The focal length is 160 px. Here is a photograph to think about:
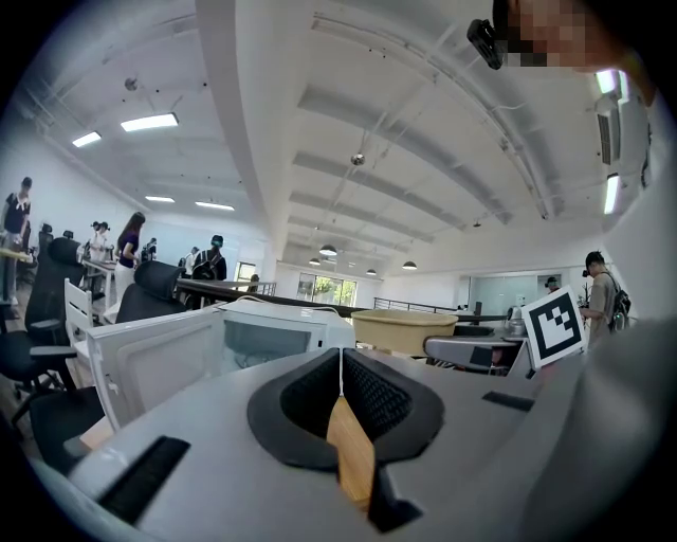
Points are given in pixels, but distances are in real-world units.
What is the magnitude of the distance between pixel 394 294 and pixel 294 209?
494.8 centimetres

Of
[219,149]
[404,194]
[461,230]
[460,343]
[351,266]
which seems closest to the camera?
[460,343]

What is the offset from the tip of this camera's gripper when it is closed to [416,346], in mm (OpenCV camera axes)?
(98, 52, 89)

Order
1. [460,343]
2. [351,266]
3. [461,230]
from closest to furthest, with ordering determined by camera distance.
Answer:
[460,343]
[461,230]
[351,266]

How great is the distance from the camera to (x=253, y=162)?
4.105 feet

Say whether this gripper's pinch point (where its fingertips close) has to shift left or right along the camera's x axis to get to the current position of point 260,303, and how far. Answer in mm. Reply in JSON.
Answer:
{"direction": "left", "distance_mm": 358}

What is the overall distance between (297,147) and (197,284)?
10.854ft

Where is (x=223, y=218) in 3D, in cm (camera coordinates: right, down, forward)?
(-380.2, -172.3, 443.3)

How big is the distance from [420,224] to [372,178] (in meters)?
2.703

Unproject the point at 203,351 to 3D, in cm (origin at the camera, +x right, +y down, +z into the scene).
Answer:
(-36.8, 21.8, 32.7)

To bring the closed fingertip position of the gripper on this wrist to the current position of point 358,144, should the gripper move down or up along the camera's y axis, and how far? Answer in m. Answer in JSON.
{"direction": "up", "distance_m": 2.446}

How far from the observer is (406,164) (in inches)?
110.88

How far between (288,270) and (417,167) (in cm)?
523.9

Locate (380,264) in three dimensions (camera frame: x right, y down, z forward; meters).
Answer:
(1.704, -0.300, 6.659)

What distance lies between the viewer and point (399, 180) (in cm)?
338.9

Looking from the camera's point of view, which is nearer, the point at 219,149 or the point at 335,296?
the point at 219,149

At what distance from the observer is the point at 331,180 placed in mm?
3711

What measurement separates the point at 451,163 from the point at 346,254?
4.655 meters

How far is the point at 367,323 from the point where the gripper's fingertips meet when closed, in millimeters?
150

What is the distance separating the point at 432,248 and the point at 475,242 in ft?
5.378

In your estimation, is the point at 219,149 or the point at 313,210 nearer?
the point at 219,149

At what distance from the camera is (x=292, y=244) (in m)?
6.168

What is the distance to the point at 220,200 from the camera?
13.877ft

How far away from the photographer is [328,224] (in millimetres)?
5774

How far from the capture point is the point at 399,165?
9.556ft

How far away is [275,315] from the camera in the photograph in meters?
0.484

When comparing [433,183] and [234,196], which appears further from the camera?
[234,196]
